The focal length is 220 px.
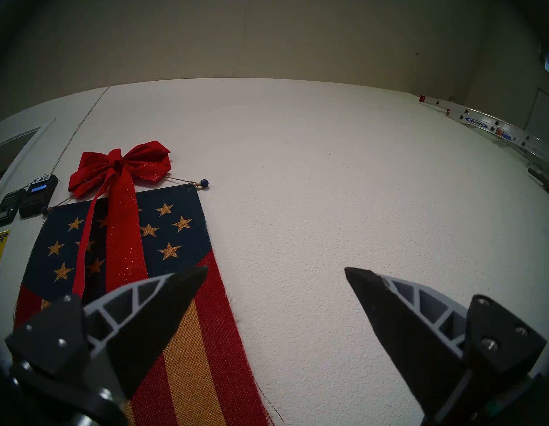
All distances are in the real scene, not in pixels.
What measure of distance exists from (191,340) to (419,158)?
96.3cm

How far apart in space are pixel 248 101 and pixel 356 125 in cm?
56.7

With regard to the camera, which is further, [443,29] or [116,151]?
[443,29]

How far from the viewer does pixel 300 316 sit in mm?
300

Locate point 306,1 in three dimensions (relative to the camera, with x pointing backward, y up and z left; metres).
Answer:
(-1.332, 1.573, -0.237)

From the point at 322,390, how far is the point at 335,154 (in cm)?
65.7

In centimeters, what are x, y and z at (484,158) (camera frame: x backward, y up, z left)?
(-100.8, 31.2, -119.9)

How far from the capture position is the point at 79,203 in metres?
0.400

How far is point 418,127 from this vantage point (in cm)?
117.6

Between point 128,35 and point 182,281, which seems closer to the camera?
point 182,281

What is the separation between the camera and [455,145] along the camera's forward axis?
105.1cm

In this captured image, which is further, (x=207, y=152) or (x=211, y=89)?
(x=211, y=89)

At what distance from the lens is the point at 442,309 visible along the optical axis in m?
0.063

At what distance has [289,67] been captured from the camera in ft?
5.413

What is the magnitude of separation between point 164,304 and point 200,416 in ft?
0.721

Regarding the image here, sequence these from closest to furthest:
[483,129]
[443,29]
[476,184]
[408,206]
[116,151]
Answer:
[116,151] < [408,206] < [476,184] < [483,129] < [443,29]

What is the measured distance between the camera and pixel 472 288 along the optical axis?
14.13 inches

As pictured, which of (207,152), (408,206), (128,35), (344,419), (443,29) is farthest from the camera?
(443,29)

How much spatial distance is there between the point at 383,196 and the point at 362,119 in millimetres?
728

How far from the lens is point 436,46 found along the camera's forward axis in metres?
1.970

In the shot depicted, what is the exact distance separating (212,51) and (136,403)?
70.98 inches

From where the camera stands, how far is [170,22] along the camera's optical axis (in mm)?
1130

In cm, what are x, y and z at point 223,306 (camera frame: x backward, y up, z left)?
(-28.8, -12.9, 7.0)
